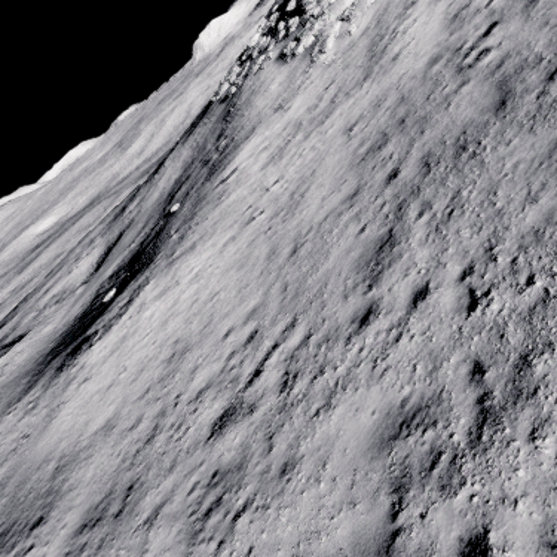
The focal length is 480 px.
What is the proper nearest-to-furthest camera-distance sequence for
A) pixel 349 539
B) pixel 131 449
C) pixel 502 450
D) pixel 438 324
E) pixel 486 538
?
pixel 486 538
pixel 502 450
pixel 349 539
pixel 438 324
pixel 131 449

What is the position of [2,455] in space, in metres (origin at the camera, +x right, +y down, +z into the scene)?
(-9.50, 5.88, 17.19)

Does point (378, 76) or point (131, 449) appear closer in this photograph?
point (131, 449)

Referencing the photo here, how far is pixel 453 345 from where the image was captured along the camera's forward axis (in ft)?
26.1

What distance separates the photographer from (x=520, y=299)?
7.60 metres

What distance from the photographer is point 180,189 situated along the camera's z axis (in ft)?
86.8

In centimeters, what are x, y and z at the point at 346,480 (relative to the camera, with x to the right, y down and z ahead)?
(103, 300, 783)

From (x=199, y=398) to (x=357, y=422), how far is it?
4819 mm

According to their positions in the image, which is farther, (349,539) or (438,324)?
(438,324)

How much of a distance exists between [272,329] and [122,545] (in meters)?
5.25

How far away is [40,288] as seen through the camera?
4661 cm

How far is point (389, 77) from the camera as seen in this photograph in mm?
15257

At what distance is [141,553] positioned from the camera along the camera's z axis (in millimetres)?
9861

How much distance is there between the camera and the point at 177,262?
18.1 meters

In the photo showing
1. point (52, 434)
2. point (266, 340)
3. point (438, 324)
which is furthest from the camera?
point (52, 434)

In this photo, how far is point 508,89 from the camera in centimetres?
1067

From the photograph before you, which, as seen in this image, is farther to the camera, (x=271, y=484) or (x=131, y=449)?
(x=131, y=449)

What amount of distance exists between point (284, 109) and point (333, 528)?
17738 mm

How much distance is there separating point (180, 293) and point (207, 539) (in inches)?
335

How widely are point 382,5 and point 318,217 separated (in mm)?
12222

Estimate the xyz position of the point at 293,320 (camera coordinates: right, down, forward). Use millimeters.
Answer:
(331, 866, 11301)

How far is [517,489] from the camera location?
6147mm

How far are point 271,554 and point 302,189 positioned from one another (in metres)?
10.1
